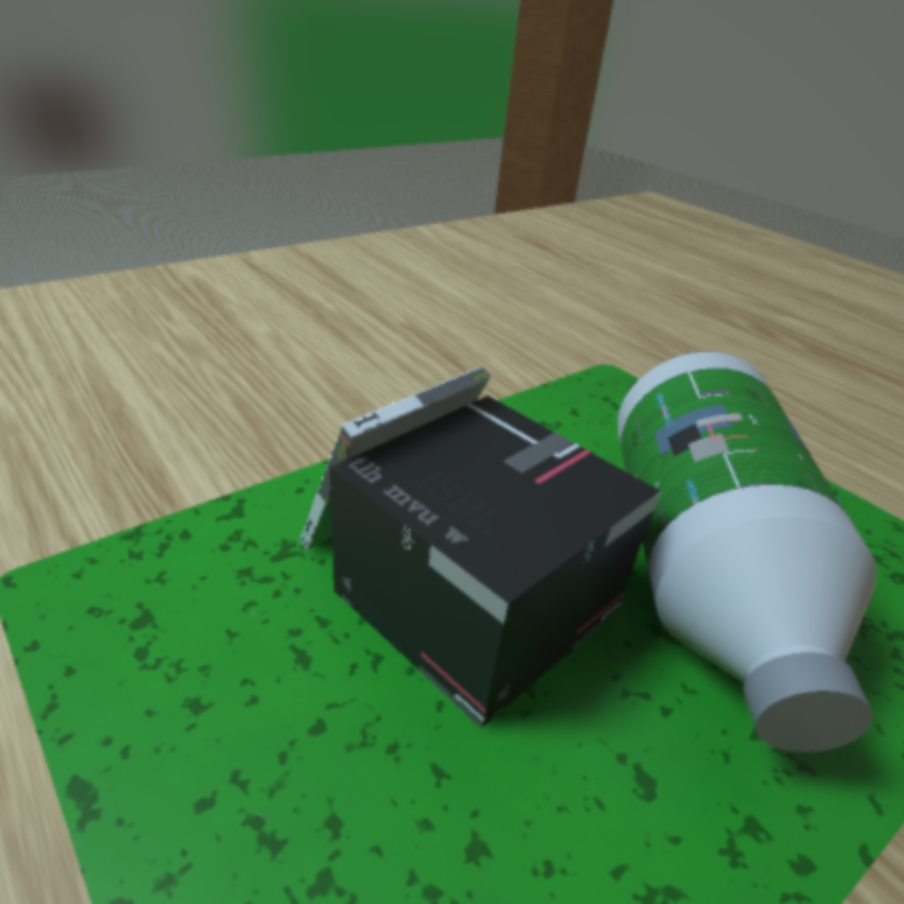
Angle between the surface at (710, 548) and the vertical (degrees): 32
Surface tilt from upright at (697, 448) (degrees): 52
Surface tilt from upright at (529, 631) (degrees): 0
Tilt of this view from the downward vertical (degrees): 55
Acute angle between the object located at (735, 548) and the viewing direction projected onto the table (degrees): 1
